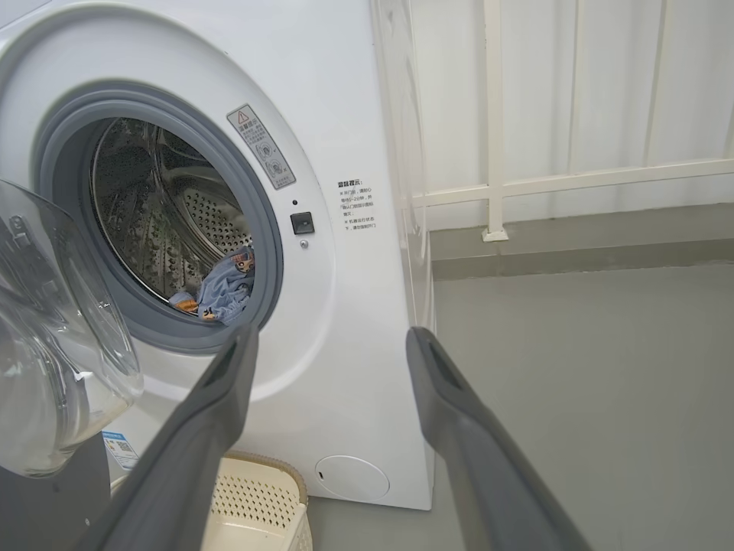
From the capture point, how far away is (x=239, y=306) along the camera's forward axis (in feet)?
1.574

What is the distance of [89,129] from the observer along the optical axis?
369 millimetres

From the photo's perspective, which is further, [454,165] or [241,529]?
[454,165]

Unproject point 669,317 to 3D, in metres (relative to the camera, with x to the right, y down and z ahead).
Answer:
(0.629, 0.087, 0.831)

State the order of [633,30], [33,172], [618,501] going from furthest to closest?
[633,30]
[618,501]
[33,172]

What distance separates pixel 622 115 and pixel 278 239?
983 mm

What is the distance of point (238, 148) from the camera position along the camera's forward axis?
0.338 meters

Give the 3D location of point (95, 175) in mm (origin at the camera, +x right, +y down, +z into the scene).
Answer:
(-354, -131, 445)

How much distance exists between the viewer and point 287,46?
0.917 ft

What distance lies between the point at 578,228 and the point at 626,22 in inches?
19.47

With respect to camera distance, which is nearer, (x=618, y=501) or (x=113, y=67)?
(x=113, y=67)

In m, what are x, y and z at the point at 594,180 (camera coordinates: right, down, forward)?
(0.582, -0.243, 1.012)

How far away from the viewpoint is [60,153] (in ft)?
1.206

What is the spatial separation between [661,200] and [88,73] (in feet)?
4.297

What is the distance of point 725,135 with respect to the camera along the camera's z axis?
0.946 metres

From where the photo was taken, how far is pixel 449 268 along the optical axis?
1.065 meters

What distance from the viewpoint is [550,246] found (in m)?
1.043

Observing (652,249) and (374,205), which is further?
(652,249)

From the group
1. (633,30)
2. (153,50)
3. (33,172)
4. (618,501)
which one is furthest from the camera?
(633,30)

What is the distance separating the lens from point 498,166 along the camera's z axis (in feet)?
3.307

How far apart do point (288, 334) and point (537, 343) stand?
0.599 metres

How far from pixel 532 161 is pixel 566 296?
0.363 meters

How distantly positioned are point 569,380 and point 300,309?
555 millimetres
